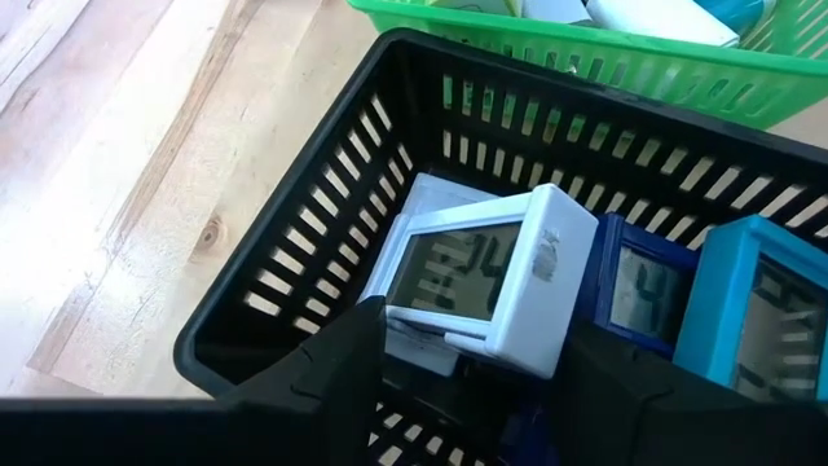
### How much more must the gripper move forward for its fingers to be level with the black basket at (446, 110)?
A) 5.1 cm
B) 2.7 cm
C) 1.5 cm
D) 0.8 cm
A

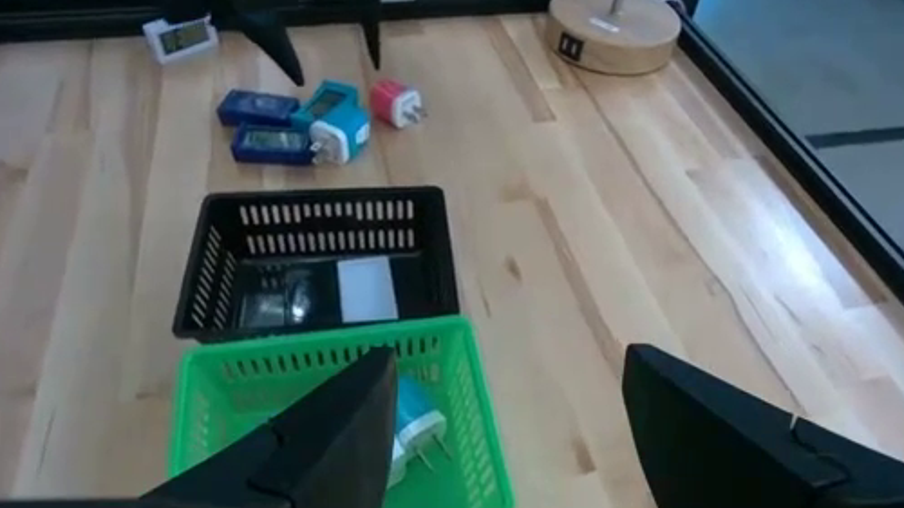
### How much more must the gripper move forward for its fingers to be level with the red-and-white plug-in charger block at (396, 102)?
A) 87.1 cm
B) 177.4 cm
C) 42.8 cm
C

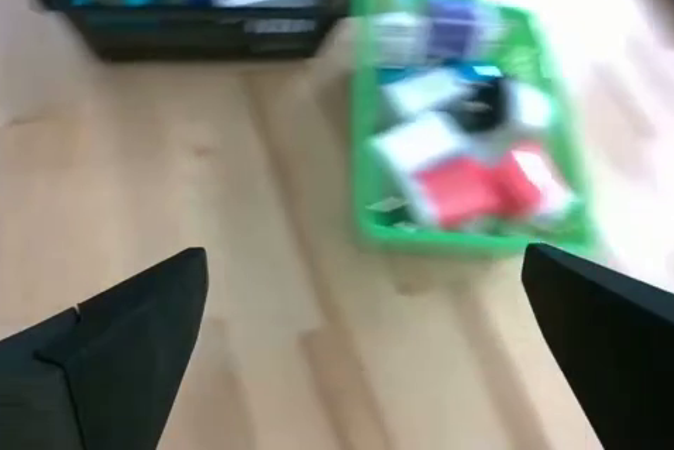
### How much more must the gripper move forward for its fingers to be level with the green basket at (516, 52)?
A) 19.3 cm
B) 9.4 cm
A

